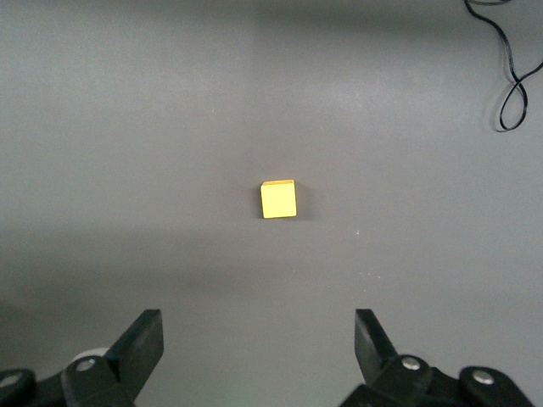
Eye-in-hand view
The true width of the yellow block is 5 centimetres.
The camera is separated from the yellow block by 49 centimetres.
